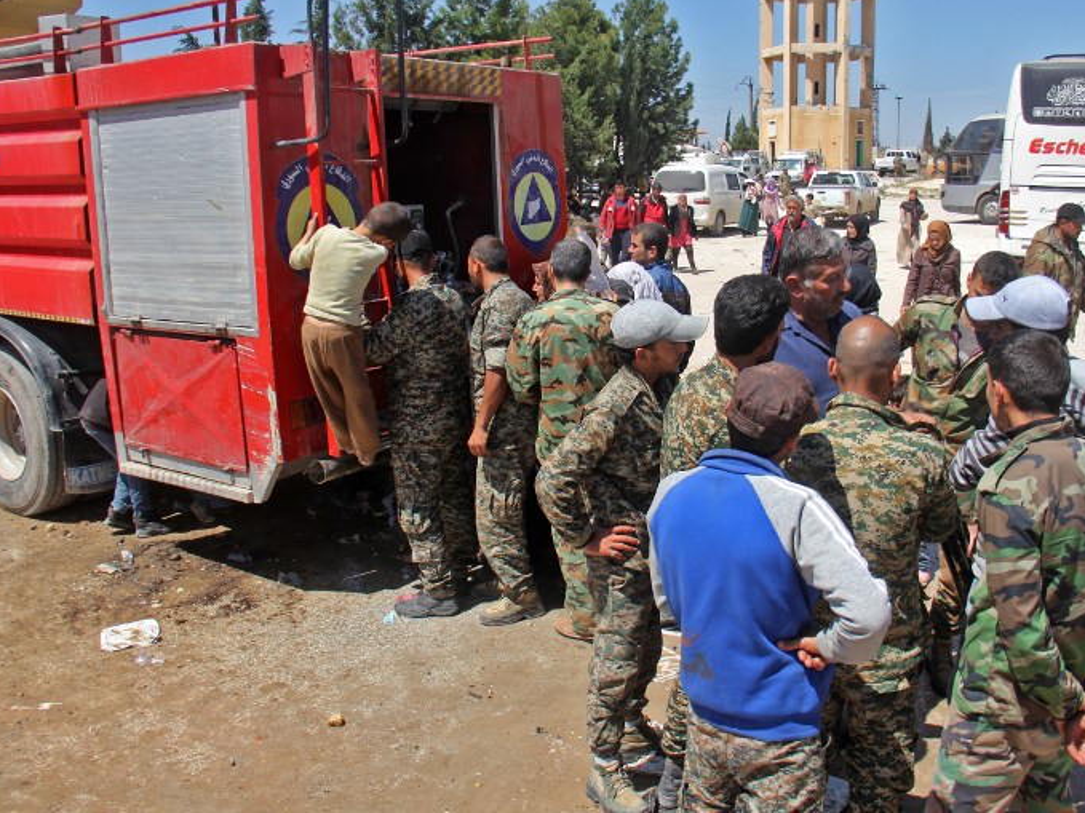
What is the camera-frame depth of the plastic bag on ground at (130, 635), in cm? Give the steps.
Edge pixels: (98, 640), (161, 631)
True size across the view ≈ 30.4 cm
Size in the image = √((161 − 98)² + (640 − 631)²) = 64 px
Focal length ≈ 1030 px
Depth = focal length × true size ÷ size in the image = 1030 × 30.4 ÷ 64 = 489.2 cm
